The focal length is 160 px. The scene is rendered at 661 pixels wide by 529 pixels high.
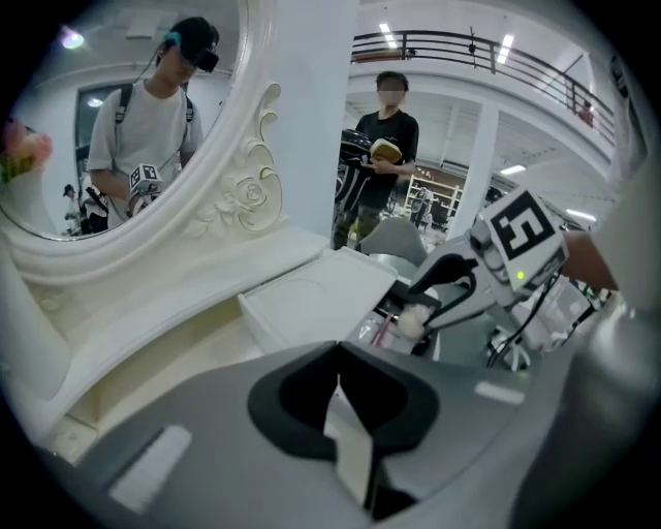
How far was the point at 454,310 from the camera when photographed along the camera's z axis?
158 mm

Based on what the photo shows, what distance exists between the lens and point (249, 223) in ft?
0.974

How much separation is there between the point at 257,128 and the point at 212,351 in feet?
1.302

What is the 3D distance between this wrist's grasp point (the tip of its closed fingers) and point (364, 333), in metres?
0.141

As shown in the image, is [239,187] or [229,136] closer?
[229,136]

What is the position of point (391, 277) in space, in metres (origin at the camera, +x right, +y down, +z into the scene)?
(0.111, 0.026, 0.289)

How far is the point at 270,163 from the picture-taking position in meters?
0.283

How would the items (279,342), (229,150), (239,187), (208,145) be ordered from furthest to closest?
(239,187), (229,150), (208,145), (279,342)

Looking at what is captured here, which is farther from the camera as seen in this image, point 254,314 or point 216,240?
point 216,240

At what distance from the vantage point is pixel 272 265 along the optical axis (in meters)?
0.250

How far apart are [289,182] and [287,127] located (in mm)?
139

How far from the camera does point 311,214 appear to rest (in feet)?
1.695

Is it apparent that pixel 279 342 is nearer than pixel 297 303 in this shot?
Yes

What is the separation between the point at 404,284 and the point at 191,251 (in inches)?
15.72

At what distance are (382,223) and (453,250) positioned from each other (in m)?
0.934

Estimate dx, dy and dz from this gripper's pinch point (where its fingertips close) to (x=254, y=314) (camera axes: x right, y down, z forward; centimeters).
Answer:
(-10.3, 0.7, 6.0)

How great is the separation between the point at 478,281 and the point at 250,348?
323 millimetres

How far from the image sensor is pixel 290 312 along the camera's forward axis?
191mm

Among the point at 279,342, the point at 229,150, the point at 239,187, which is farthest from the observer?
the point at 239,187

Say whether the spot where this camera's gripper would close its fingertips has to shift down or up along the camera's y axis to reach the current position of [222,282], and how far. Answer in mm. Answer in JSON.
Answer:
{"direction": "up", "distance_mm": 27}

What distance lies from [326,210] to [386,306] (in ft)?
1.489

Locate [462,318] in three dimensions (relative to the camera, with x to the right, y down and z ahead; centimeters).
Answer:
(15.1, 6.4, 14.8)

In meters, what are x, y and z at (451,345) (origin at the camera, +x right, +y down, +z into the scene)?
(1.011, 0.701, 1.060)

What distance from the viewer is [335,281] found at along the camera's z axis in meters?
0.260

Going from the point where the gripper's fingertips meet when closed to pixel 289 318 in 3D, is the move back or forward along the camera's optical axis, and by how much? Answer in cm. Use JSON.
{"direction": "forward", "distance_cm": 7.3}

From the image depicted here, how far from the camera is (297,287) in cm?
23.4

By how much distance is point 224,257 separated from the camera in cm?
25.2
